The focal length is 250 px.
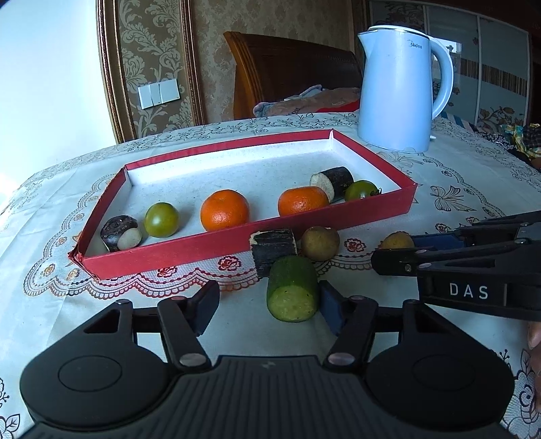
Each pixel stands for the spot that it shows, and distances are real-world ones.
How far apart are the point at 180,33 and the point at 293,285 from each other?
1.101m

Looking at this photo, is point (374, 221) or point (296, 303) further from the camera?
point (374, 221)

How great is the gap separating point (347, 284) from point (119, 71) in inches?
37.40

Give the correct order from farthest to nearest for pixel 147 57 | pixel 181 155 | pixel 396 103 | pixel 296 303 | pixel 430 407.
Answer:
pixel 147 57 → pixel 396 103 → pixel 181 155 → pixel 296 303 → pixel 430 407

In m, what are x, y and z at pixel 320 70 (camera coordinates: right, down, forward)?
(0.388, -1.143, 1.592)

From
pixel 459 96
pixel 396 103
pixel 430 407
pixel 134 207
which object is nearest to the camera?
pixel 430 407

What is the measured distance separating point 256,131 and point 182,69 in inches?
25.88

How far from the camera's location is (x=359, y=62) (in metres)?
2.307

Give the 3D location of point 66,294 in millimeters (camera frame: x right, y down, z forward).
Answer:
(-182, 63, 168)

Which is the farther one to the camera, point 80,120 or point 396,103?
point 80,120

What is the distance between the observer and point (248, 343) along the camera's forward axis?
0.142 metres

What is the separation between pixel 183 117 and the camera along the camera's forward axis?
3.159 feet

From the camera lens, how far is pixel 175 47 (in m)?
0.787

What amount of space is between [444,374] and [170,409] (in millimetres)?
67

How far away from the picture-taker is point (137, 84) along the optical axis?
0.737 meters

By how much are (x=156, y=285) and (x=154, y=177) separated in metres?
0.199

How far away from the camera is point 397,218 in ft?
0.768

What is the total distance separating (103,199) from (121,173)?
6.7 cm

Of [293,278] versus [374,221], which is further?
[374,221]

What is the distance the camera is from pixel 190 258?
7.74 inches

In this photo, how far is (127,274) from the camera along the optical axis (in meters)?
0.188

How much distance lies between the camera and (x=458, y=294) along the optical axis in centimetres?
8.5

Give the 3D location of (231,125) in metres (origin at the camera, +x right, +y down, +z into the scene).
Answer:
(-0.087, -0.240, 0.574)
